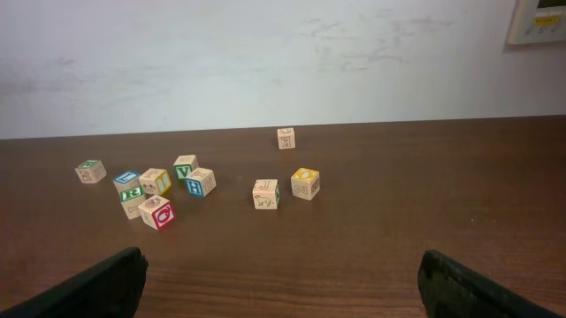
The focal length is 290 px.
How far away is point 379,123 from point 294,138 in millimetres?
204

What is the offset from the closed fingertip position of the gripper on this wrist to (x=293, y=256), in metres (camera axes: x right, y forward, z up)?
(0.014, 0.222, -0.074)

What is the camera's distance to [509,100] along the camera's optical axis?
1.855ft

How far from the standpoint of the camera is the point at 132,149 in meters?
0.604

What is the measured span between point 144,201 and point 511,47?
67.0cm

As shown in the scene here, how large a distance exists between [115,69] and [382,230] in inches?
24.09

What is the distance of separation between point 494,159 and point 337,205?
276 millimetres

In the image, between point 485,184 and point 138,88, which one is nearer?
point 485,184

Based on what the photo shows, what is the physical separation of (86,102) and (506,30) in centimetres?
86.7

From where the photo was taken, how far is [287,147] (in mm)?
539

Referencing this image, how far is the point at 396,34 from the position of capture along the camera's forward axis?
1.722ft

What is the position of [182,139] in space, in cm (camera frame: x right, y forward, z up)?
(-21.3, 62.5, 4.1)

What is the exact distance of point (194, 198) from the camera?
0.430 m

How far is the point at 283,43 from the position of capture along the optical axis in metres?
0.552

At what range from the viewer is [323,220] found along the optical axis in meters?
0.363

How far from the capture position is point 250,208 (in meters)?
0.398

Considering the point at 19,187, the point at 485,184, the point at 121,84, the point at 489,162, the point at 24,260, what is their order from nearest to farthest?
the point at 24,260 < the point at 485,184 < the point at 489,162 < the point at 19,187 < the point at 121,84

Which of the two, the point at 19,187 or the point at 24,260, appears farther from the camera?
the point at 19,187

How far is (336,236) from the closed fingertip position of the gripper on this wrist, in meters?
0.257

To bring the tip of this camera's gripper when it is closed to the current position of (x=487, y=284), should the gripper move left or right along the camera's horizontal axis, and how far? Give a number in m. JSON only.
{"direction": "right", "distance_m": 0.050}

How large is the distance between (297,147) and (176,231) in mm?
265

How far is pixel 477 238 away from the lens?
31.4cm

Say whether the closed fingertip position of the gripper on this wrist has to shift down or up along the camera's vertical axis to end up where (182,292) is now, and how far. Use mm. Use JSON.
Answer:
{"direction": "down", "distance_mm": 102}

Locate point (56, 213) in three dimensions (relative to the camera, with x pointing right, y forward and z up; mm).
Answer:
(-339, 429, -84)

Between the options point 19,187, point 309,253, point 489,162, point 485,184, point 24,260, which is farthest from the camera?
point 19,187

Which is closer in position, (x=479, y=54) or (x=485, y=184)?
(x=485, y=184)

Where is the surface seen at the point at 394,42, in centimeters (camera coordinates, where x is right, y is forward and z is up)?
(21.3, 53.1, 21.5)
